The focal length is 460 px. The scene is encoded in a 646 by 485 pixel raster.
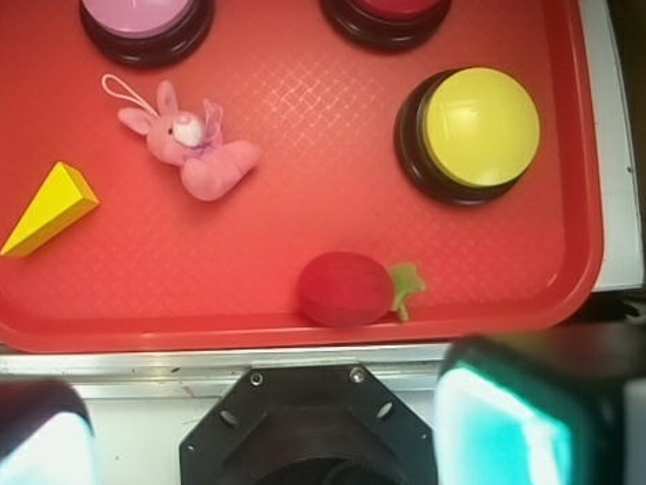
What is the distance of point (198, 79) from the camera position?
0.926ft

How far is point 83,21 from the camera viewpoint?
26.5 centimetres

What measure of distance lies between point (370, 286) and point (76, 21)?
25.2 cm

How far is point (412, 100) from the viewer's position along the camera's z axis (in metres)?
0.287

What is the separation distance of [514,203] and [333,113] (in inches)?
5.09

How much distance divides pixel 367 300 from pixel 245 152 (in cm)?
11.1

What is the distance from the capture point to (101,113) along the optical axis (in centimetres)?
27.4

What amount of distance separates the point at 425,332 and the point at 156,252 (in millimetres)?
172

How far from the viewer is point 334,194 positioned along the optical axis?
11.38 inches

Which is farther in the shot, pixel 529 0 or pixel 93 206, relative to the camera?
pixel 529 0

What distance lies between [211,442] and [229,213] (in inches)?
5.42

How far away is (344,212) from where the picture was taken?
0.289 metres

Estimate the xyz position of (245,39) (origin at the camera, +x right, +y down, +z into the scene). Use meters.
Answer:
(-0.049, -0.130, 0.287)

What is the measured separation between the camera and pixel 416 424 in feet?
0.906

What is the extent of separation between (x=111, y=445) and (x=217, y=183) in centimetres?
17.5

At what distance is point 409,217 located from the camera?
29.4 cm

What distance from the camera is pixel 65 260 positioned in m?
0.268

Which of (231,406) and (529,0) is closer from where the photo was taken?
(231,406)

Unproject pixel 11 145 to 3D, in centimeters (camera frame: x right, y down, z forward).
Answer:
(-19.8, -6.3, 26.6)

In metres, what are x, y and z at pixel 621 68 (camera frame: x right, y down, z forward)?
(0.210, -0.122, 0.324)
